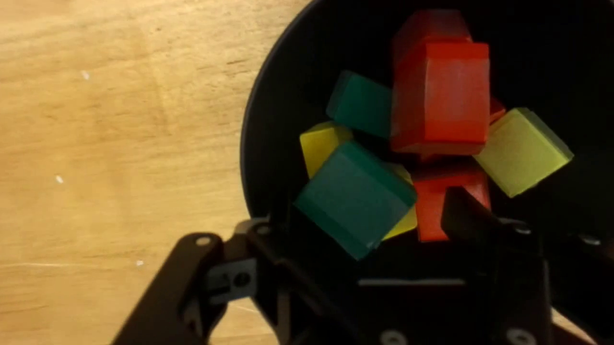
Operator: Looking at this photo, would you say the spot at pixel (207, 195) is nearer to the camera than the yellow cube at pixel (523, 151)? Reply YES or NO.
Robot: NO
